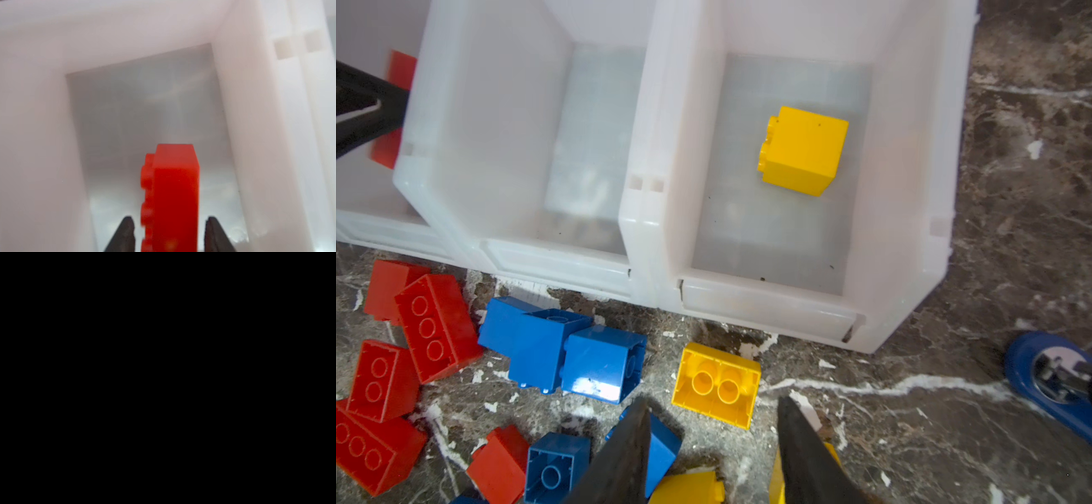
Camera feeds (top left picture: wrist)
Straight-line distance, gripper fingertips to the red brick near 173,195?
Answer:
1.8 cm
